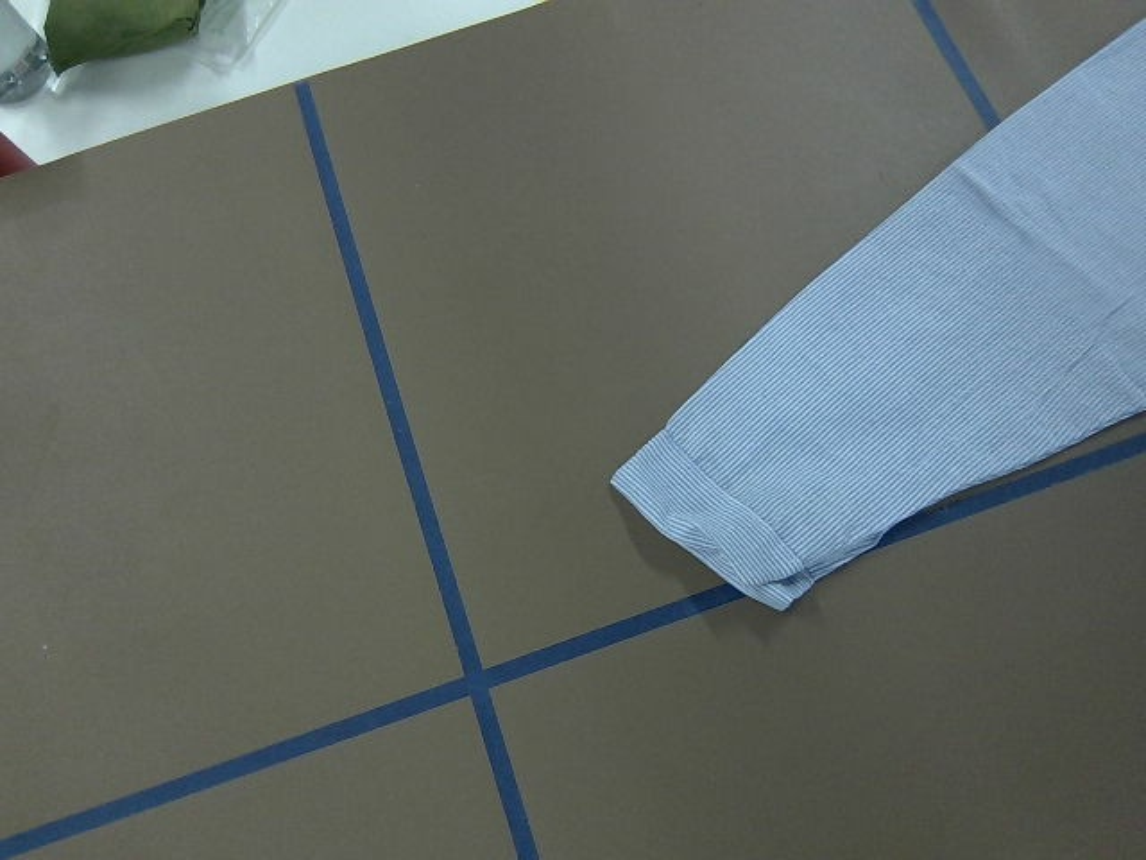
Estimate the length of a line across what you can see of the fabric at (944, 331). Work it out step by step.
Real span: about 15.8 cm
Edge pixels: (866, 239), (1047, 454)
Span in pixels = sqrt((1047 - 866)^2 + (454 - 239)^2) = 281 px
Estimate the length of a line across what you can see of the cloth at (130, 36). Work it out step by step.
Real span: about 10.8 cm
Edge pixels: (45, 36), (188, 36)
Span in pixels = 188 - 45 = 143 px
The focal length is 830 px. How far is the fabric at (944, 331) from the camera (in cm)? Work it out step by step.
Depth = focal length * real span / span in pixels = 830 * 15.8 / 281 = 46.7 cm
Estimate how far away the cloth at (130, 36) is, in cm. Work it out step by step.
Depth = focal length * real span / span in pixels = 830 * 10.8 / 143 = 62.7 cm
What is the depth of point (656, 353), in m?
0.483
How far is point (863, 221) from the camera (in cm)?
50.0
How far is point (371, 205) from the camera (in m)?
0.518
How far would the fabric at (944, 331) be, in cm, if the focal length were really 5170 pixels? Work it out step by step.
Depth = focal length * real span / span in pixels = 5170 * 15.8 / 281 = 290.7 cm
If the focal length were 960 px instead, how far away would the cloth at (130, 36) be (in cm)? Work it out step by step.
Depth = focal length * real span / span in pixels = 960 * 10.8 / 143 = 72.5 cm
